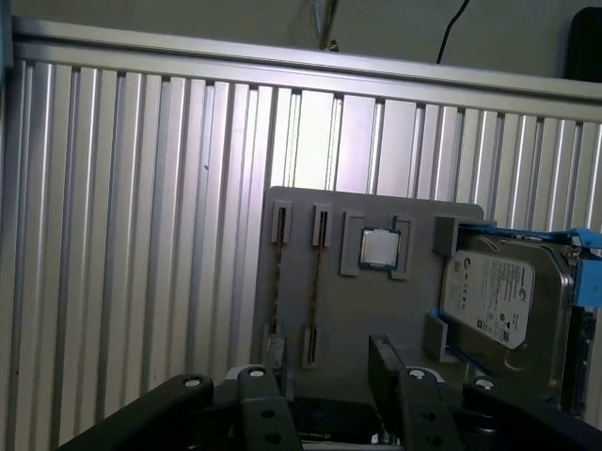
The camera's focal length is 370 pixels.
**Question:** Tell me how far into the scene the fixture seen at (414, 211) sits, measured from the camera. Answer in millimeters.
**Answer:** 344

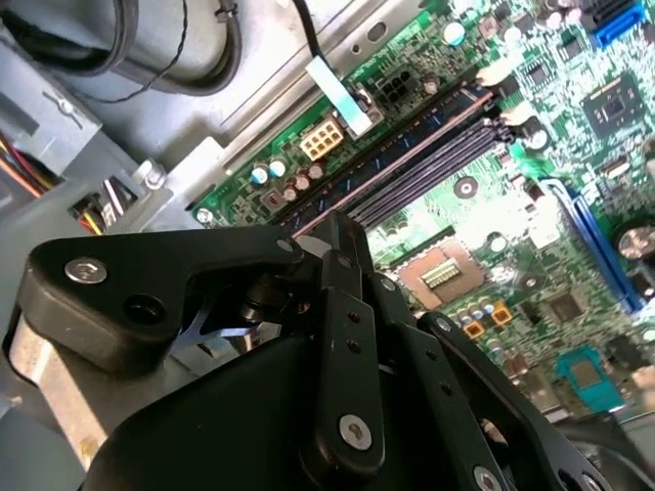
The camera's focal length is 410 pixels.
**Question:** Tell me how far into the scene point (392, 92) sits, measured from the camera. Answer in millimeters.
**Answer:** 173

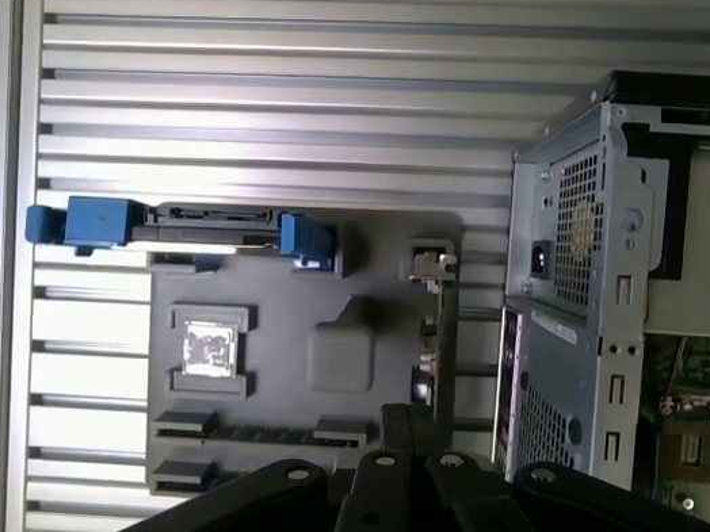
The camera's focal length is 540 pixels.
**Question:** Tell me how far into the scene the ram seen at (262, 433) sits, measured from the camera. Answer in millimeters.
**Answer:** 369

